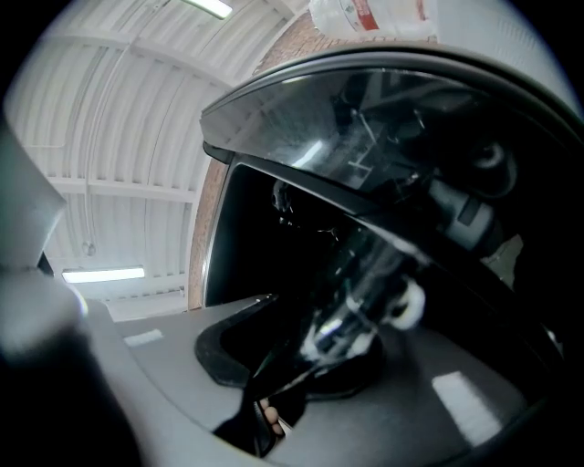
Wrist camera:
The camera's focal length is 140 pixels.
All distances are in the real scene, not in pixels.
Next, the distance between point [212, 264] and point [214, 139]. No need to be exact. approx. 20 cm
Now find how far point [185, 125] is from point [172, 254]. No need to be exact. approx. 188 cm
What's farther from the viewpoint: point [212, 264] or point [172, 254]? point [172, 254]
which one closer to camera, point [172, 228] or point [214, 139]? point [214, 139]
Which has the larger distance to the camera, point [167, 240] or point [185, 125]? point [167, 240]
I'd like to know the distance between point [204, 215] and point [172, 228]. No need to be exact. approx. 98 cm
